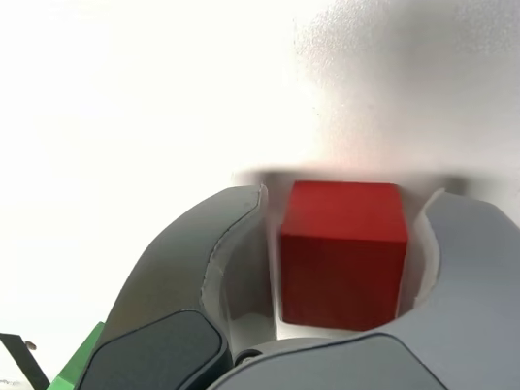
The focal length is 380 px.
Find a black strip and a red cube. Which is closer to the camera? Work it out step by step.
Black strip: at (15, 344), depth ≈ 26.3 cm
Red cube: at (344, 236), depth ≈ 11.4 cm
Depths: 11.4 < 26.3
Closer: red cube
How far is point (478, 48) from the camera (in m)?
0.116
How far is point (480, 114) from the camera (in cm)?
12.6
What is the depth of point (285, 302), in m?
0.128
